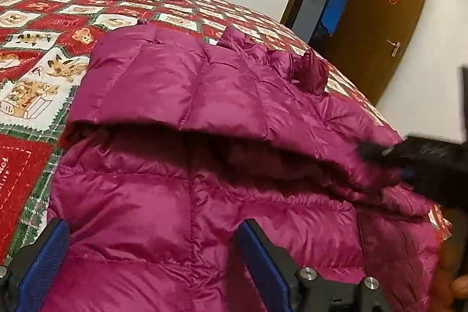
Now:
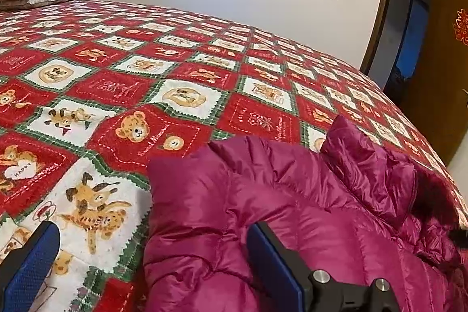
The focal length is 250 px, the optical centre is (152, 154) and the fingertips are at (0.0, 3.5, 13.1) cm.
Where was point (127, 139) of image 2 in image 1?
[79, 41]
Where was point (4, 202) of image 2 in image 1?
[2, 76]
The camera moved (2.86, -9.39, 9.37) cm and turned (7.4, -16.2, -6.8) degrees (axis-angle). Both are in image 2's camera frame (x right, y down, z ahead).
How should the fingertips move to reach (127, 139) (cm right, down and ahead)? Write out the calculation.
In image 1: (79, 41)
Lens distortion: too large to triangulate
Depth by eye ≈ 21.1 cm
Right of the camera = (x - centre x) * depth / focal length = (127 - 152) * 21.1 / 250 = -2.1 cm
Down from the camera = (y - centre y) * depth / focal length = (139 - 154) * 21.1 / 250 = -1.3 cm
Offset = (right, down, depth) - fingertips = (-2.1, -1.3, 21.1) - (0.0, 3.5, 13.1) = (-2.1, -4.8, 8.0) cm
If I closed now, would that point be between the fingertips? no
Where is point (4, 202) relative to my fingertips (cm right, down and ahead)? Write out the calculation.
In image 1: (2, 76)
Lens distortion: too large to triangulate
Depth by eye ≈ 15.0 cm
Right of the camera ≈ -10.4 cm
Down from the camera ≈ 3.4 cm
Offset = (right, down, depth) - fingertips = (-10.4, 3.4, 15.0) - (0.0, 3.5, 13.1) = (-10.4, -0.1, 1.9) cm
If I closed now, would that point be between the fingertips? no
